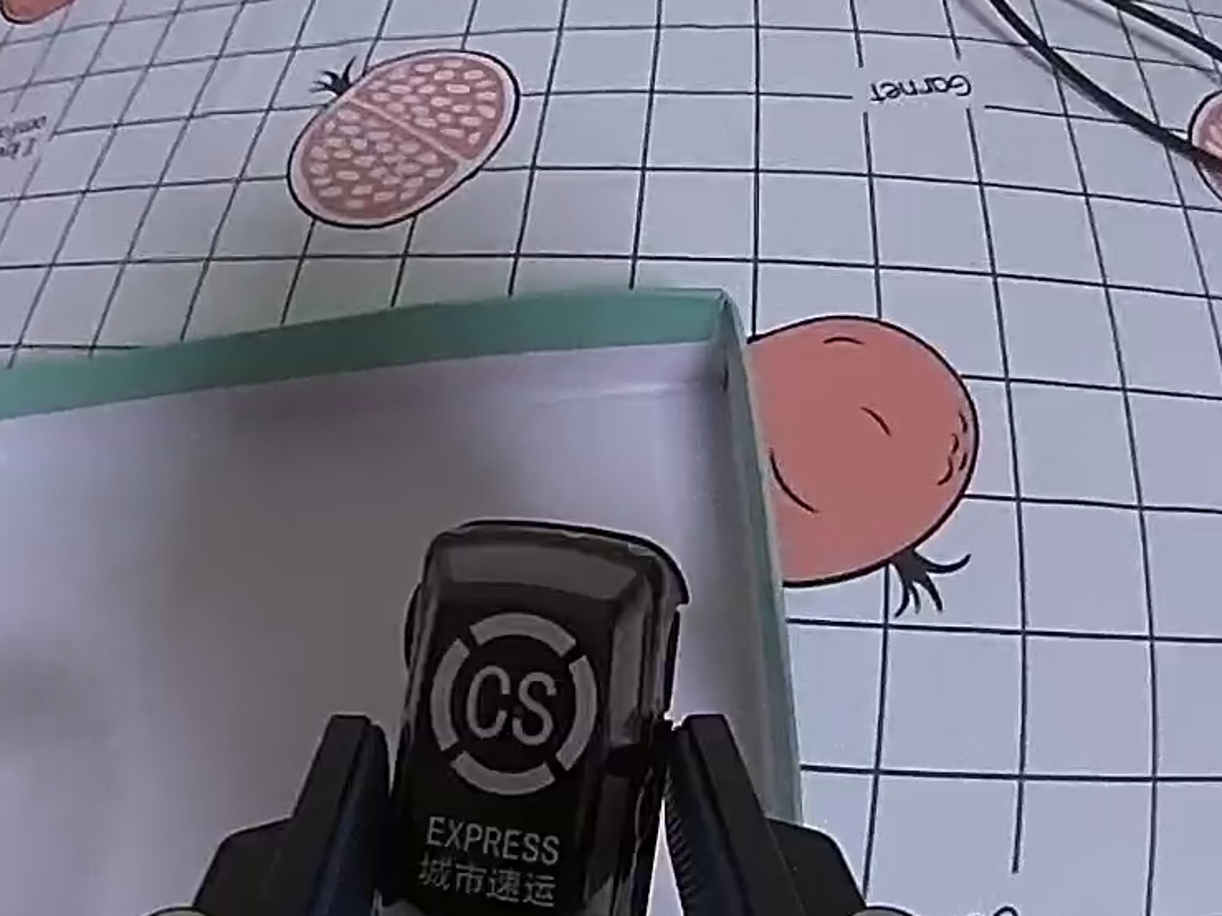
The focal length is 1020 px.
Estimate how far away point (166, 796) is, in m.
0.196
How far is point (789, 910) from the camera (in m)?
0.081
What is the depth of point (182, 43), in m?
0.318
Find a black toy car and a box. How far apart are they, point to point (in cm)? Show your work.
Black toy car: pixel (523, 718), depth ~ 10.1 cm
Box: pixel (300, 346), depth ~ 21.8 cm
Difference across the image ~ 7.0 cm
Depth difference = 21.8 - 10.1 = 11.7 cm
Total distance = sqrt(difference across the image**2 + depth difference**2) = sqrt(7.0**2 + 11.7**2) = 13.6 cm
